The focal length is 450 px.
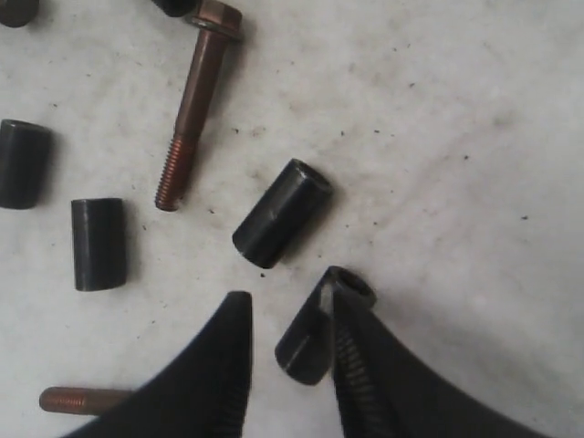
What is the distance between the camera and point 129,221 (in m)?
0.174

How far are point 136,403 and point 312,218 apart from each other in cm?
9.0

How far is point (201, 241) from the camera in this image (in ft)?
0.537

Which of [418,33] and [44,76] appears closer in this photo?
[418,33]

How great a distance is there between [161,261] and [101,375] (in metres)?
0.055

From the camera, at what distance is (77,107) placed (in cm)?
18.1

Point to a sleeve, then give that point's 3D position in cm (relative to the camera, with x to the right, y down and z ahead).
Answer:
(320, 331), at (0.8, 4.1, 13.7)

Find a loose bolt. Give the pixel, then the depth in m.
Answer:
(197,91), 0.151 m

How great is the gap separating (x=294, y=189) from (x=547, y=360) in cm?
8.8

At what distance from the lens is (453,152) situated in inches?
5.29

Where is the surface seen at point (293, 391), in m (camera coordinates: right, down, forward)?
(0.000, 0.066, 0.154)

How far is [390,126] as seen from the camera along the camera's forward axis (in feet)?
0.459

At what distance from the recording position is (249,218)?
14.5 cm

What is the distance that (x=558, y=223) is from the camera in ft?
0.413

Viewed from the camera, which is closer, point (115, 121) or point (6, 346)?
point (115, 121)

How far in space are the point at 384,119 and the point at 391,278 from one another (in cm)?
5.0

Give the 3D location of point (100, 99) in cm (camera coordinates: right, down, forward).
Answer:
(-7.6, -3.9, 17.7)

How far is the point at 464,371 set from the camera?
0.445 feet

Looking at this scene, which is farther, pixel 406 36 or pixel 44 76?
pixel 44 76
